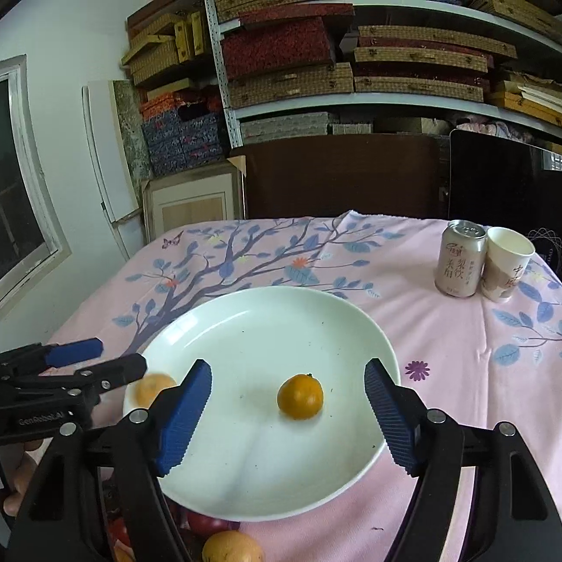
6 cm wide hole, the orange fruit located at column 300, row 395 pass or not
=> Yep
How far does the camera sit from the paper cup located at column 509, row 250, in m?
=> 0.232 m
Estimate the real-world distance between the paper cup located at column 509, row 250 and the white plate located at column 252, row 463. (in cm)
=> 34.9 cm
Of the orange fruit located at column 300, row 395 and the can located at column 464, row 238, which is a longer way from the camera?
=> The can
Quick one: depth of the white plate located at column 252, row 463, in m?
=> 0.182 m
